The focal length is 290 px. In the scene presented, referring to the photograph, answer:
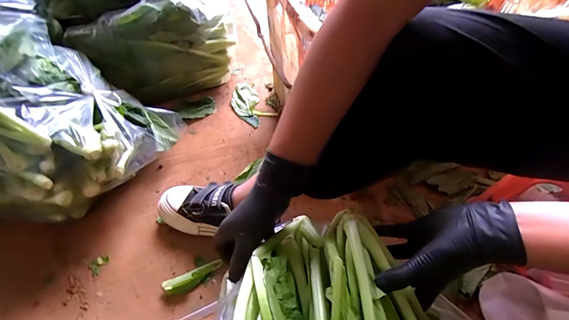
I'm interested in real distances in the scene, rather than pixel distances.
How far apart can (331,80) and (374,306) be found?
0.726 ft

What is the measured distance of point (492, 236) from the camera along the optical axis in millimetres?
258

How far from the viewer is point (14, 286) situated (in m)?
0.528

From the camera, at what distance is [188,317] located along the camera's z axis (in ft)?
1.340

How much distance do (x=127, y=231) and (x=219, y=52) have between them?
53.2cm

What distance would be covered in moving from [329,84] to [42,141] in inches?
17.77

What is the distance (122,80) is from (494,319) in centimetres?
96.4

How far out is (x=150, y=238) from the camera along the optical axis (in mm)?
602

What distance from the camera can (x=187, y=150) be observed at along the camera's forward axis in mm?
747

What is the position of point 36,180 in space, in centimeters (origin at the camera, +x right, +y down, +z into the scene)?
(-40.3, 3.3, 47.8)

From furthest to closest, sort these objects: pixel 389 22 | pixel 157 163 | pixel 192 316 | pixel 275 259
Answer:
1. pixel 157 163
2. pixel 192 316
3. pixel 275 259
4. pixel 389 22

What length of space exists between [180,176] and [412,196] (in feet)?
1.756

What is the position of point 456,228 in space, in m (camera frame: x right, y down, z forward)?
(0.162, 0.065, 0.277)

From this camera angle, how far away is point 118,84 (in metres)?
0.800

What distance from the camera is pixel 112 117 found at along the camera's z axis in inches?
22.50

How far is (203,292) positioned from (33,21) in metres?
0.730

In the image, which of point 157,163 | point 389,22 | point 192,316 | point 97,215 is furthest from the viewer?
point 157,163

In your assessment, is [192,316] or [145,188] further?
[145,188]

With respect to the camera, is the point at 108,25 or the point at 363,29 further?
the point at 108,25

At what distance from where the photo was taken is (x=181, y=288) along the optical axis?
1.681 ft

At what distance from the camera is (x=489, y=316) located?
0.491m

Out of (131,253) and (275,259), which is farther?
(131,253)

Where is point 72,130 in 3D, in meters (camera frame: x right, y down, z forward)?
(-0.350, -0.049, 0.486)
